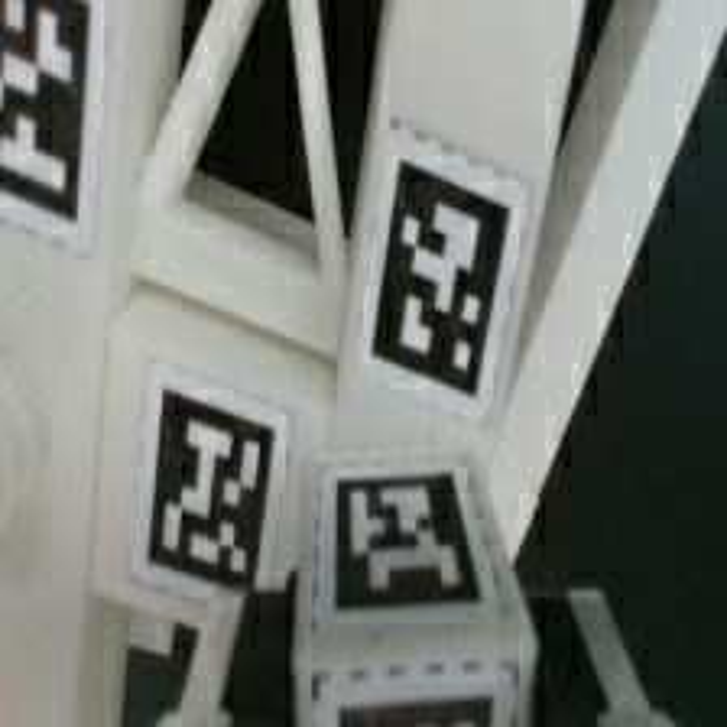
Please tell me the depth of the spot at x=676, y=180 as seen from the camera. Round it. 0.18 meters
Taking 0.2 meters as the threshold, is the spot at x=287, y=267 beyond it from the camera? no
How far from the camera would you say the spot at x=426, y=254 is? Round it. 0.10 meters
Can you see whether the spot at x=368, y=50 or the spot at x=95, y=576 is farther from the camera? the spot at x=368, y=50
